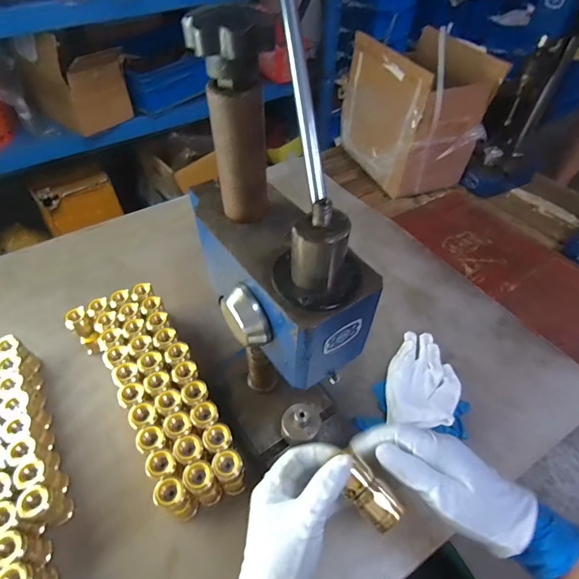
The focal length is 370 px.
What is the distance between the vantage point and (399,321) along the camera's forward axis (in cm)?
59.3

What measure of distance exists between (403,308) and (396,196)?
34.3 centimetres

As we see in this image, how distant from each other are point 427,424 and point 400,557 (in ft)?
0.502

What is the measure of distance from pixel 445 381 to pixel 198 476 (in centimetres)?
35.3

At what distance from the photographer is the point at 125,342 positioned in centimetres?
47.9

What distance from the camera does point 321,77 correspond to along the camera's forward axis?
4.615 feet

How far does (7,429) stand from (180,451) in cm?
21.8

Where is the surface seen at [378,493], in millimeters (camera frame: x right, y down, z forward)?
(69, 161, 274)

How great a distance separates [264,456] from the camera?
41.5 cm

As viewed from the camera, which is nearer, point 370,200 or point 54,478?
point 54,478

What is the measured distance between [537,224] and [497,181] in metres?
0.132

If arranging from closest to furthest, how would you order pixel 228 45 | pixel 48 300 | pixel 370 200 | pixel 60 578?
pixel 228 45 < pixel 60 578 < pixel 48 300 < pixel 370 200

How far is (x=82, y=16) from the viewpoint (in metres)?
0.930

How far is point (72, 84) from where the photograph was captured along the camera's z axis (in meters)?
0.974

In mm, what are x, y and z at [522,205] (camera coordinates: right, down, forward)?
(508, -179, 835)

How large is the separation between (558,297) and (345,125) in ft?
2.013

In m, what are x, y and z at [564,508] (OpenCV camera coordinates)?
(0.680, 0.544, 0.873)

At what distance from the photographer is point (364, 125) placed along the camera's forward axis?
890 millimetres

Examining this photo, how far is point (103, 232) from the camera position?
2.456 ft

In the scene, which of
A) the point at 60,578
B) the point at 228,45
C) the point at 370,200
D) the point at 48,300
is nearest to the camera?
the point at 228,45

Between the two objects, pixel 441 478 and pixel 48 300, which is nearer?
pixel 441 478

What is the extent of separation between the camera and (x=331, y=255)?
208 mm

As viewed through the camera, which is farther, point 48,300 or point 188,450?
point 48,300
